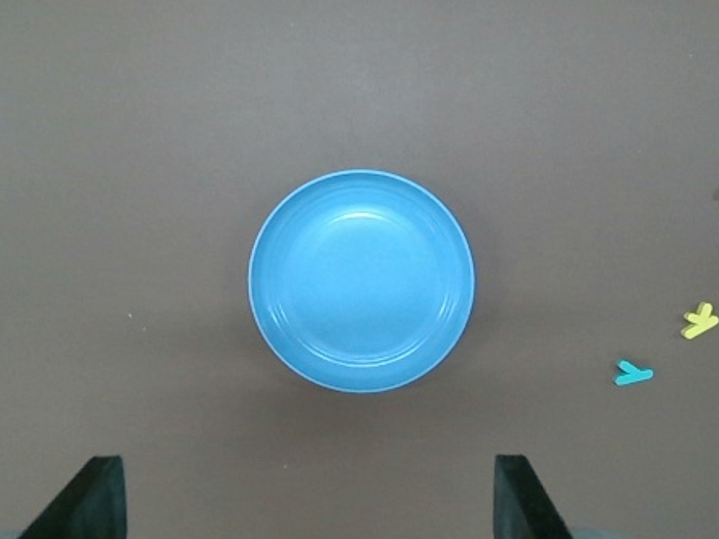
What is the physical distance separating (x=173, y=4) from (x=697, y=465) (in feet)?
2.10

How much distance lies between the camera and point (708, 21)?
0.54m

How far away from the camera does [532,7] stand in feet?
1.77

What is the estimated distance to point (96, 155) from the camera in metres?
0.56

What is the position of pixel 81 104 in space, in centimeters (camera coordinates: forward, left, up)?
(55.2, 25.1, 15.0)

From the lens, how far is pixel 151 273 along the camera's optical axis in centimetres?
57.3

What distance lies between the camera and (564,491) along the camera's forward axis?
0.60 m

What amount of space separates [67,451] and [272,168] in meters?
0.33

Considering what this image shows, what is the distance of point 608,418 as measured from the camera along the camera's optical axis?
1.934 feet

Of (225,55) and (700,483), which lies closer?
(225,55)

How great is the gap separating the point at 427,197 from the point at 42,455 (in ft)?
1.43

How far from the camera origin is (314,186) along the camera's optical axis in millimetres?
540

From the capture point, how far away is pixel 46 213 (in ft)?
1.86

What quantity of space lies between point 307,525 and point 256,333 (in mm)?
191

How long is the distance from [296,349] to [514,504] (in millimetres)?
444

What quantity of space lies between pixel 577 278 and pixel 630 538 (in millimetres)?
254

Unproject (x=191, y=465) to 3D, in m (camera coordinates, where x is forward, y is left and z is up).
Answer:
(0.598, 0.159, -0.184)

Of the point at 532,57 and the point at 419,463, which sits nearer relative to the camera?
the point at 532,57

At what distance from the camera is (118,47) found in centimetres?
54.5

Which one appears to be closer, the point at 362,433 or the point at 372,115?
the point at 372,115

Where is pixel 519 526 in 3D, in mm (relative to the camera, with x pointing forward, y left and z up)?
(129, -32, -52)
